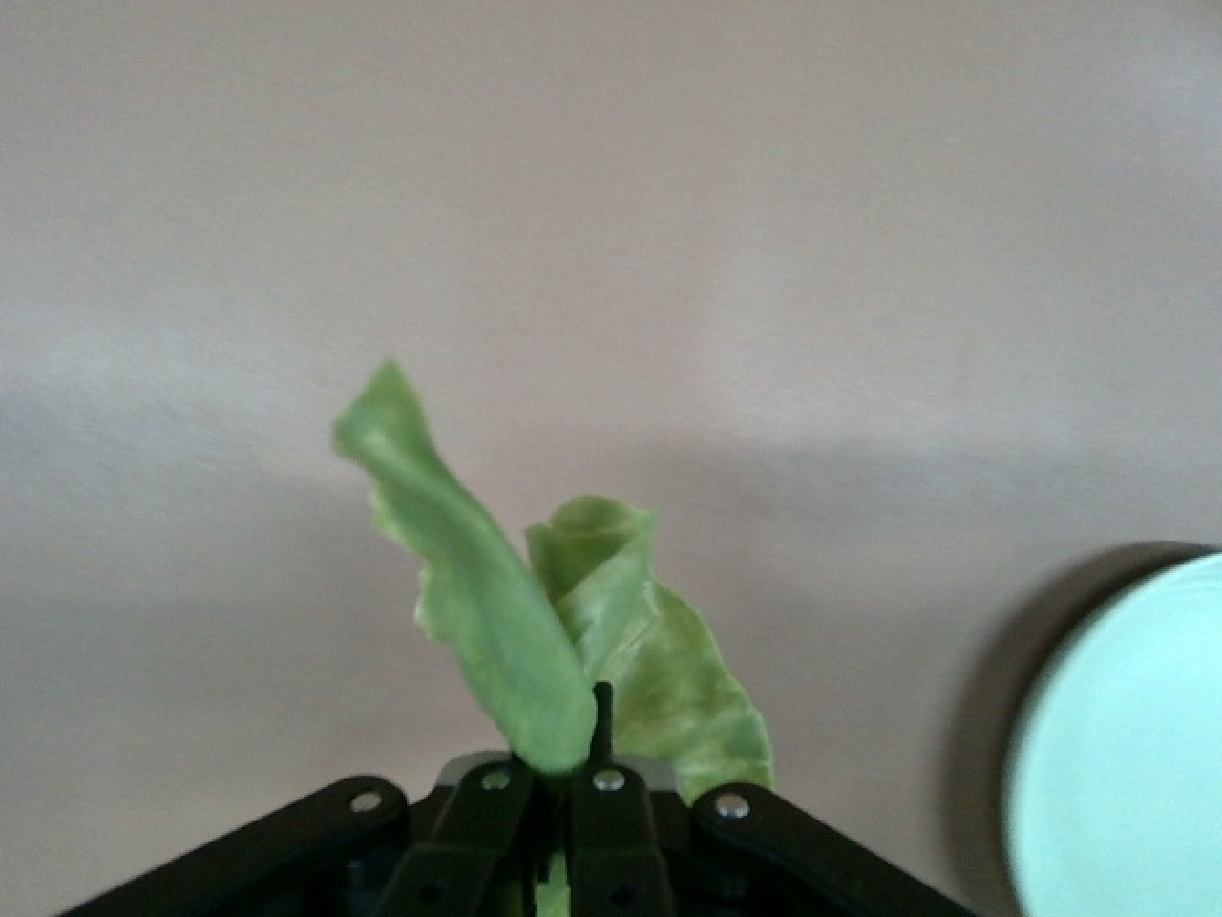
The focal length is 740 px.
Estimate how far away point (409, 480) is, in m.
0.113
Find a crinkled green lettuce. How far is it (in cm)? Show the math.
Location: (579, 621)
Endpoints: (450, 643), (652, 535)
Apparent size = √((652 − 450)² + (643 − 535)²) = 229 px
Physical size ≈ 4.5 cm
Distance = focal length × physical size ÷ apparent size = 740 × 4.5 ÷ 229 = 14.5 cm
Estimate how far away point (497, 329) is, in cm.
26.2
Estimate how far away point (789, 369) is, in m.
0.278
